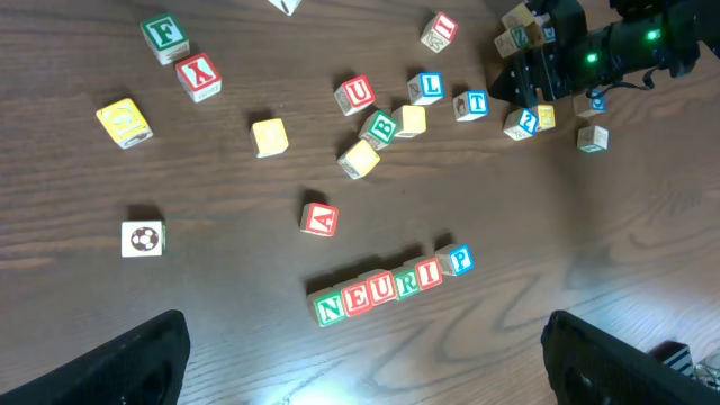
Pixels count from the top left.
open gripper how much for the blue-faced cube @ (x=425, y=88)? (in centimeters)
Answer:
4 cm.
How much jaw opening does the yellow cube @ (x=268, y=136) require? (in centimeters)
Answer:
3 cm.
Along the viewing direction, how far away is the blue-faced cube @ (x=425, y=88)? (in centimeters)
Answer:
44 cm.
